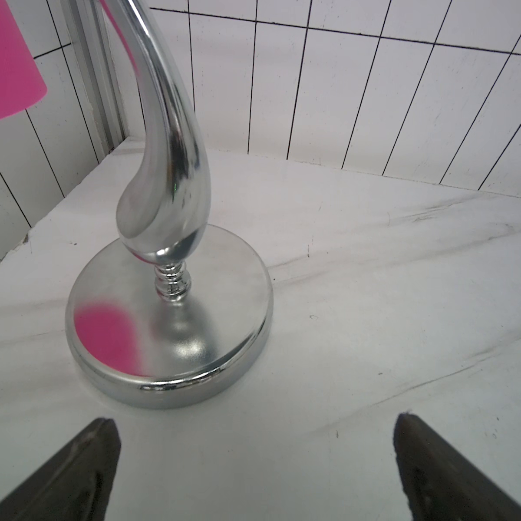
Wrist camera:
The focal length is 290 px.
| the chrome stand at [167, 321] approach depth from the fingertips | 9.3 centimeters |
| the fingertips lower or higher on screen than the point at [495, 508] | higher |
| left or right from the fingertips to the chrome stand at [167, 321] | left |
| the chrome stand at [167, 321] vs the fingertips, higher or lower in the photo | higher |
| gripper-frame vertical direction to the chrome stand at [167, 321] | down |
